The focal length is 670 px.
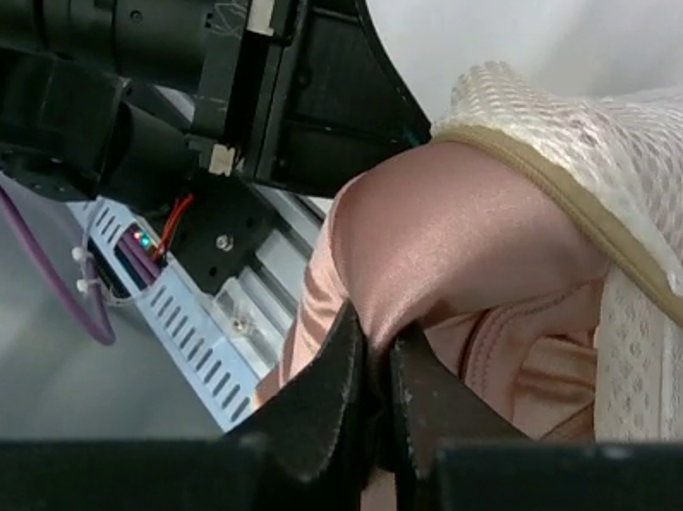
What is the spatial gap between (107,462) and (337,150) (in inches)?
8.16

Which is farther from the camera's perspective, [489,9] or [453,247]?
[489,9]

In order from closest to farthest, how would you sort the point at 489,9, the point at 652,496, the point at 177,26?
the point at 652,496, the point at 177,26, the point at 489,9

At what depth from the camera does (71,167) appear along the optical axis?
37.4 cm

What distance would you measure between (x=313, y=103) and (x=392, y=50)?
199mm

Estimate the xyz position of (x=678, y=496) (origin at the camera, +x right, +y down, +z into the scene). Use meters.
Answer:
(0.016, 0.012, 0.032)

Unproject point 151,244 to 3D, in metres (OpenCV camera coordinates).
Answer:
(-0.132, -0.008, 0.480)

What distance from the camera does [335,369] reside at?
0.351 feet

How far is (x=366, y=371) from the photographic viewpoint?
116mm

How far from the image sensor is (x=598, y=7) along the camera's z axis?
13.36 inches

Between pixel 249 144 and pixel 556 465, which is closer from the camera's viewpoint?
pixel 556 465

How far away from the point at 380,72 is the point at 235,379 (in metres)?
0.24

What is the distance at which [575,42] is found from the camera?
0.34 m

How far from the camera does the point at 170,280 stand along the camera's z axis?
46.2 centimetres

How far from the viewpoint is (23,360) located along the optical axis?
1.739 feet

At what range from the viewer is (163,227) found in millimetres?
462

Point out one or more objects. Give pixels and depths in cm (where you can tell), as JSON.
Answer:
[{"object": "bag", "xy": [664, 174]}, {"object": "bra", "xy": [467, 227], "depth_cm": 12.9}, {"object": "pink fabric", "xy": [380, 342], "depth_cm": 12.1}]

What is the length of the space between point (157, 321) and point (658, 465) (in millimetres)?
450
